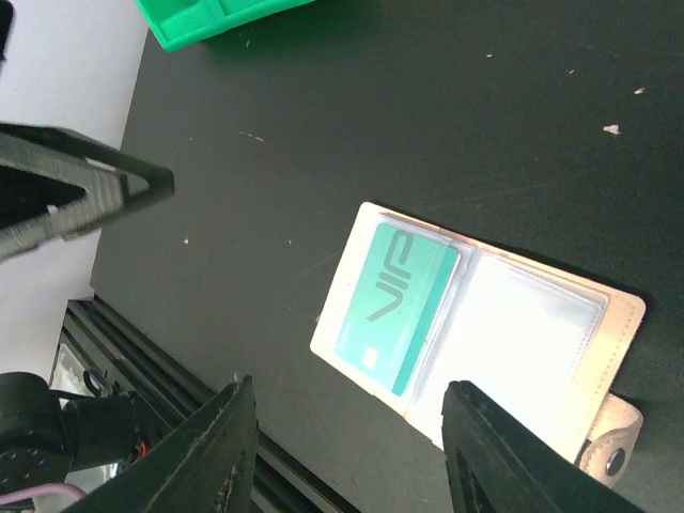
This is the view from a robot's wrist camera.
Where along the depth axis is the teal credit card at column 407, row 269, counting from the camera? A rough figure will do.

About 9 inches

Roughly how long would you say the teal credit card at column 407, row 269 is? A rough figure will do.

About 3 inches

